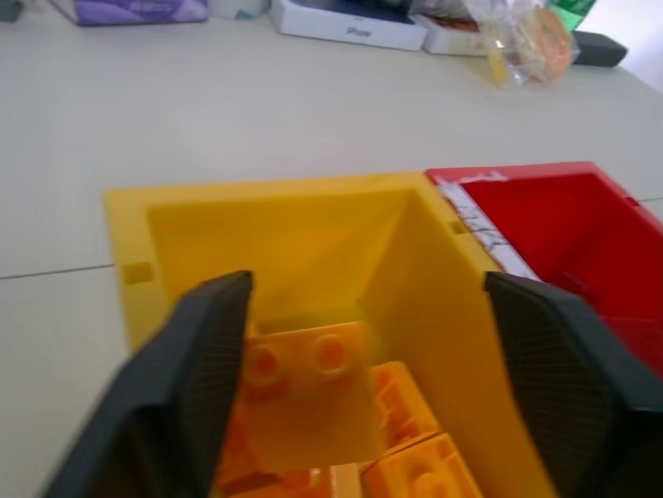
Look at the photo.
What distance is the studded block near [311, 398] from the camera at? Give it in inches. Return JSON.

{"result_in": 4.2}

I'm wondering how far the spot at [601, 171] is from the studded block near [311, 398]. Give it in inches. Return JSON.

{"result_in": 8.2}

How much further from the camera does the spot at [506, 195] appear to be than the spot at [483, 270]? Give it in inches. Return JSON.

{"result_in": 1.9}

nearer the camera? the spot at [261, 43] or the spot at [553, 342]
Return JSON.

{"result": "spot at [553, 342]"}

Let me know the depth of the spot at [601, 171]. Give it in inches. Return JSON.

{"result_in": 8.8}

